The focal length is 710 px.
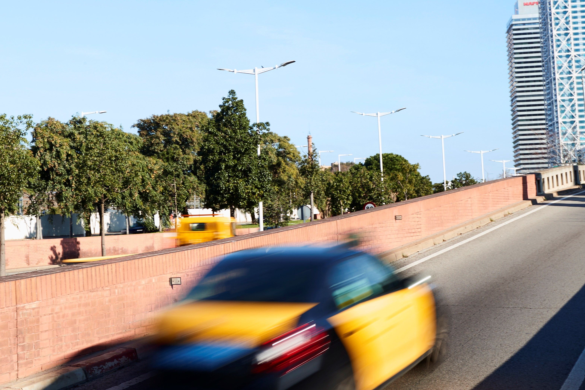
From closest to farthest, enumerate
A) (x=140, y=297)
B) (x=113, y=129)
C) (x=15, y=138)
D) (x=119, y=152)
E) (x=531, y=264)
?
1. (x=140, y=297)
2. (x=531, y=264)
3. (x=15, y=138)
4. (x=119, y=152)
5. (x=113, y=129)

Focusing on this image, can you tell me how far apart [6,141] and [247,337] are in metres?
29.9

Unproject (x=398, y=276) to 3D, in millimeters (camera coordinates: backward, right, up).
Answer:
(-7208, 1022, -792)

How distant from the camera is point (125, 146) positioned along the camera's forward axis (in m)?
44.9

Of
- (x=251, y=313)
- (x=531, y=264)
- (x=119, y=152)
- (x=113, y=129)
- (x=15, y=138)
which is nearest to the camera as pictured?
(x=251, y=313)

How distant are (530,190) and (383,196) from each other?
26620 mm

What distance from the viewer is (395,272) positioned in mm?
7263

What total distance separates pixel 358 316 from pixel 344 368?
0.52 m

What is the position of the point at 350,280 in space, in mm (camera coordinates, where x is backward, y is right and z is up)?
(-6295, 493, -728)

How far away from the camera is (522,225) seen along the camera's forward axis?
2255 centimetres

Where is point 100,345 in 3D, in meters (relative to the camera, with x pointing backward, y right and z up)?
(-8.35, -2.27, -1.77)

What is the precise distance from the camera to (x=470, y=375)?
7486 mm

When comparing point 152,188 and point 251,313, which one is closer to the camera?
point 251,313

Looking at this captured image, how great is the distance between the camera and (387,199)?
6062cm

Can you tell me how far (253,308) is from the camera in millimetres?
5645

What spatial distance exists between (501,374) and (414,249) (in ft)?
36.0

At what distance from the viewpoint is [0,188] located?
30.7m

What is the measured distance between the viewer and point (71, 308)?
7956 mm

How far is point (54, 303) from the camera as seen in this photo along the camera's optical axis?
766cm

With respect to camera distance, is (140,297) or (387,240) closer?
(140,297)

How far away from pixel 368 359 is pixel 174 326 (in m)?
1.59

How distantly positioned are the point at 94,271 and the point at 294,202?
231ft
